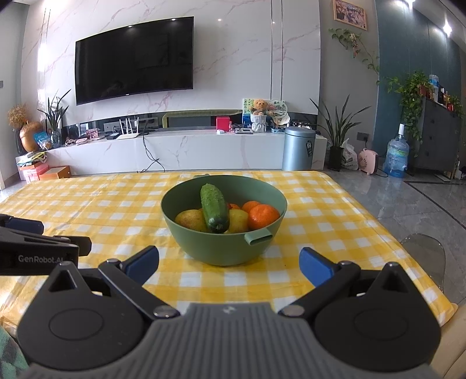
If a second camera were placed far out along the first camera's view direction, facing back at it, which object would it see as more distant, the cucumber or the television?
[A] the cucumber
[B] the television
A
If you moved each item into the custom-cut foam slot meant for the other, which would drop in easily, the television or the green bowl at (x=207, y=247)?
[A] the green bowl
[B] the television
A
In a depth visualization where nearer surfaces are drawn brighter, which would appear brighter, the television or the cucumber?
[A] the television
[B] the cucumber
B
In a left-to-right mirrored copy of this picture, which half holds the television: right or left?
[A] right
[B] left
A
Would the test x > width / 2 evaluate to true for the television?
[A] no
[B] yes
A
